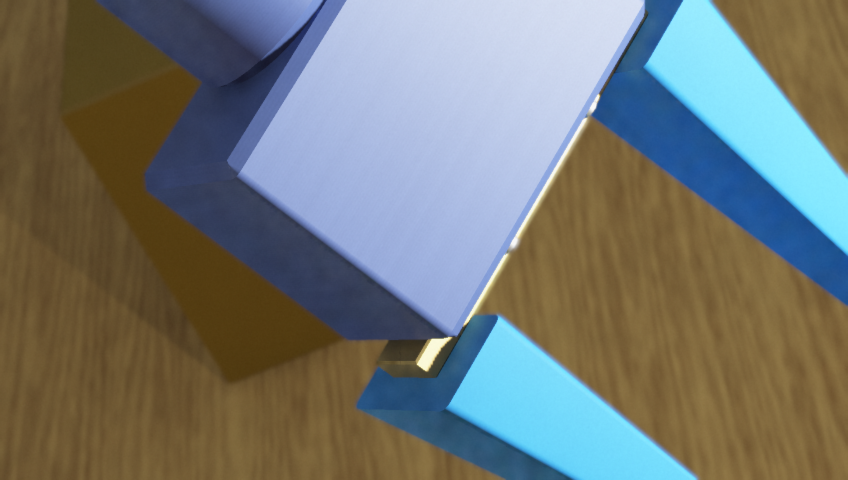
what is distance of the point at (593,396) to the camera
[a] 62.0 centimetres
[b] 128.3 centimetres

a

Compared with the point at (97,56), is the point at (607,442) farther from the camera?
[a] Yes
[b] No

b

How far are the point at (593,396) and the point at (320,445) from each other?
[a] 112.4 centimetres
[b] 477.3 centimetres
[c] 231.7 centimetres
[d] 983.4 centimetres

c

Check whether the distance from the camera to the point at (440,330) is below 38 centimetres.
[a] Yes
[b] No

b

